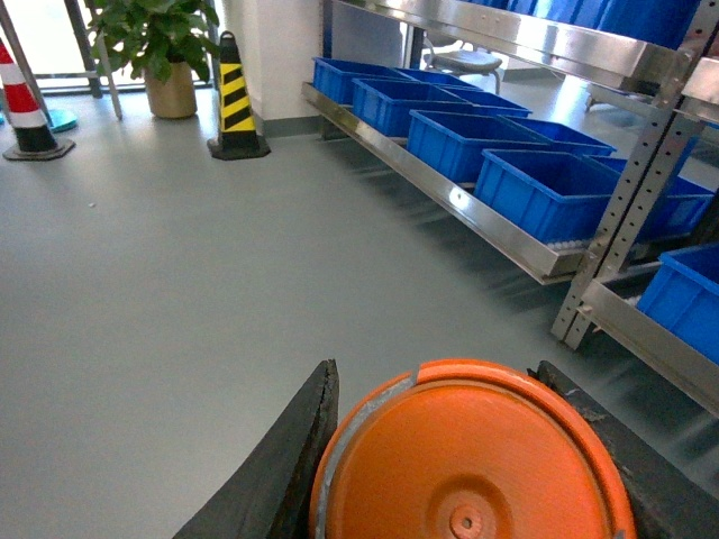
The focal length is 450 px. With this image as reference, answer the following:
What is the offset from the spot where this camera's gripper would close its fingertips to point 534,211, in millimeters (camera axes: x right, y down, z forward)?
(508, -228, 1278)

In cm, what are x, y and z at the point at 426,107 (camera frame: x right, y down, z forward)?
(27.6, -78.2, 205.0)

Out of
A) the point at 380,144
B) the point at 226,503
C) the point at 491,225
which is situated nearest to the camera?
the point at 226,503

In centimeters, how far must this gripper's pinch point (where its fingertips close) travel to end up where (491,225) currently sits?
146.6

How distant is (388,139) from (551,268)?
98.1cm

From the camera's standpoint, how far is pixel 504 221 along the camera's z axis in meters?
1.444

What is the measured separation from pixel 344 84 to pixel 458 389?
8.110 feet

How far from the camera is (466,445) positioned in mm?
67

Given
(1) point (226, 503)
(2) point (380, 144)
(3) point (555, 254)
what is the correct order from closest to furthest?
(1) point (226, 503) < (3) point (555, 254) < (2) point (380, 144)

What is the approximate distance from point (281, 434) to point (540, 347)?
1.617 m

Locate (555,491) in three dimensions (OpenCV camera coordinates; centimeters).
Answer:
(2.6, 3.0, 6.2)

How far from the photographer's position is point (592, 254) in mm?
1338

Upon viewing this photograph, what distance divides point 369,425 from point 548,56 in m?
1.350

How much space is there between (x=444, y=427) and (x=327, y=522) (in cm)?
2.2

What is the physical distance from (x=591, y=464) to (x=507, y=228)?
1.428 meters

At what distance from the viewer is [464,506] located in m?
0.063

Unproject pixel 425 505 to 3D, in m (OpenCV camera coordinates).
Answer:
(0.008, 0.032, 0.064)

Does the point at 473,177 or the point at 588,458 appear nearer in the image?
the point at 588,458

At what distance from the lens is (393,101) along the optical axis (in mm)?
1956

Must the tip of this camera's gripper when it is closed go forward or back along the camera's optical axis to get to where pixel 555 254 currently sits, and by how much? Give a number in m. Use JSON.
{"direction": "forward", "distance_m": 1.199}

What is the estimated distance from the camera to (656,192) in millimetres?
1143

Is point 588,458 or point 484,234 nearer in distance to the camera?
point 588,458

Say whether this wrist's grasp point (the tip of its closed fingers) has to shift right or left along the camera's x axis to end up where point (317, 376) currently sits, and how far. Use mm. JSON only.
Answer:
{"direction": "left", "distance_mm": 21}

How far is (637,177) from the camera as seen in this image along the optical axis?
116.8 centimetres

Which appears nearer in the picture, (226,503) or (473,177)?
(226,503)

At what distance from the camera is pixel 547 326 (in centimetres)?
163.7

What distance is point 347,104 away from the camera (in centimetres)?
236.4
